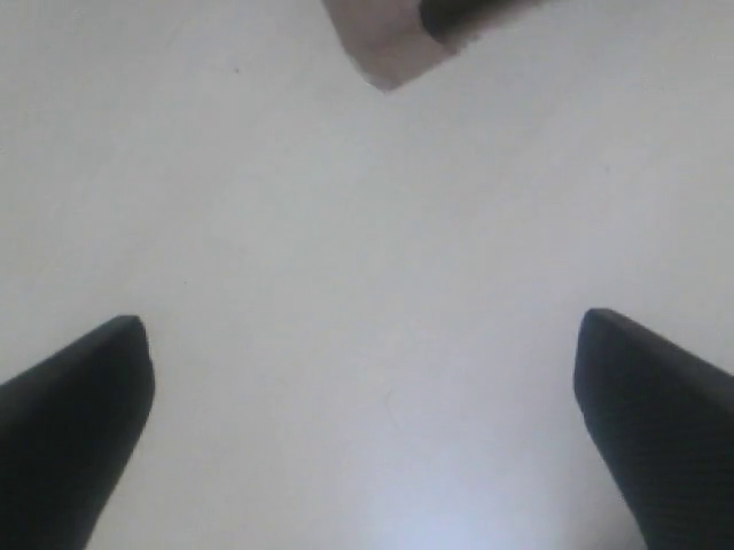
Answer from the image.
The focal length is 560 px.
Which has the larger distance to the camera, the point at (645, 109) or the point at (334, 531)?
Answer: Of the point at (645, 109) and the point at (334, 531), the more distant from the viewpoint is the point at (334, 531).
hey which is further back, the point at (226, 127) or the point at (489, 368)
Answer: Comparing the point at (226, 127) with the point at (489, 368), the object at greater depth is the point at (489, 368).
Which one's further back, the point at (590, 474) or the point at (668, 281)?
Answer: When the point at (590, 474) and the point at (668, 281) are compared by camera distance, the farther is the point at (590, 474).
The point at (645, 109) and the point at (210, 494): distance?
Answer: The point at (645, 109) and the point at (210, 494) are 270 mm apart.
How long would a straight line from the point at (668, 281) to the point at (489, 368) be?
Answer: The real-world distance between the point at (668, 281) and the point at (489, 368) is approximately 85 mm.
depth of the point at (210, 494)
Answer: By my estimate, the point at (210, 494) is 296 mm from the camera.
